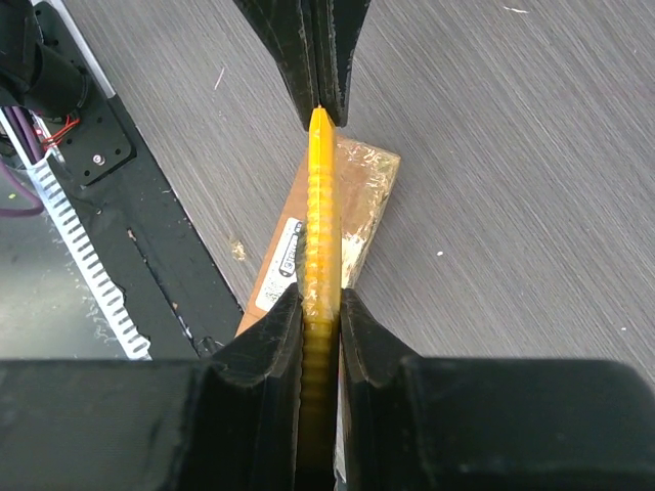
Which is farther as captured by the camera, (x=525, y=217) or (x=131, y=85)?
(x=131, y=85)

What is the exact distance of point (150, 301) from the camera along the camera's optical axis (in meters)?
0.401

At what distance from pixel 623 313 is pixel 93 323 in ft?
1.666

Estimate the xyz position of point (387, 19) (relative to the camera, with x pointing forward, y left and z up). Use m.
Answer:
(0.387, -0.057, 0.219)

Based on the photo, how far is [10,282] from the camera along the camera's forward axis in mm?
421

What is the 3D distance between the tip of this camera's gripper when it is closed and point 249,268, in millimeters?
256

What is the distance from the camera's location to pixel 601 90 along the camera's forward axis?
1.187 ft

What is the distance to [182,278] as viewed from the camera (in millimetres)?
401

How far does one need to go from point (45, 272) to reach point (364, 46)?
0.401 metres

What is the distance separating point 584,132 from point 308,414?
0.384 meters

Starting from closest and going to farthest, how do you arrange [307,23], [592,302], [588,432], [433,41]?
1. [588,432]
2. [307,23]
3. [592,302]
4. [433,41]

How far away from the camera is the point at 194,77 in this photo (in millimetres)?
408

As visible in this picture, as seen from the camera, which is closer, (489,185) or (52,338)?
(489,185)

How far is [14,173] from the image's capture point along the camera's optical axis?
1.402 ft

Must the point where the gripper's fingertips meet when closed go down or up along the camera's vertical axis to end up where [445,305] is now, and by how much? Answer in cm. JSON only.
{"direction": "down", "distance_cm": 3.8}

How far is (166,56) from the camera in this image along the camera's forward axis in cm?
41.2

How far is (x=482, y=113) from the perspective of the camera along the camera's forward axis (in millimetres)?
373

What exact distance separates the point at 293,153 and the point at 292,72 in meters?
0.281

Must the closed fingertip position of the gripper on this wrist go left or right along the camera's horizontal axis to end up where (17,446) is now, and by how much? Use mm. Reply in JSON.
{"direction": "left", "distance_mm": 20}

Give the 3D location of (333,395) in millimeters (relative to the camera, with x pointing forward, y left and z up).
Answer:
(102, -1, -38)

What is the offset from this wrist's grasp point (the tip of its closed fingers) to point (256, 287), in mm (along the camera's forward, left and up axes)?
(169, 55, -16)

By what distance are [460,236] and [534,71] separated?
0.169m

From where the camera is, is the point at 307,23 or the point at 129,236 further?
the point at 129,236

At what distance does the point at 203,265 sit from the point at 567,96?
0.380 m

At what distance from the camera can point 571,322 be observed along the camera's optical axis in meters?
0.358

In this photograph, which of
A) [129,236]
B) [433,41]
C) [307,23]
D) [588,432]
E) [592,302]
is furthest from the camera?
[129,236]

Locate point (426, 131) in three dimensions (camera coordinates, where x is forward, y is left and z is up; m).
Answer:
(0.379, -0.092, 0.108)
